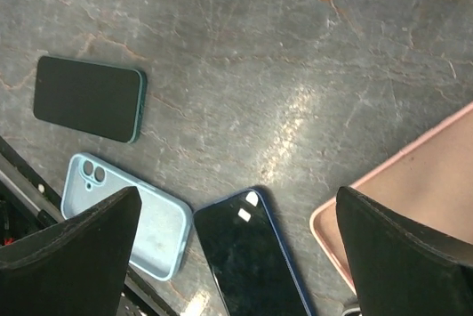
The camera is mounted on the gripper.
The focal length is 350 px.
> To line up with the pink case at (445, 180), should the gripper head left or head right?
right
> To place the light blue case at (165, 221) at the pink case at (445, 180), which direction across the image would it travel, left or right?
right
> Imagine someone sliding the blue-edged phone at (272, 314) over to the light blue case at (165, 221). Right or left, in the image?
left
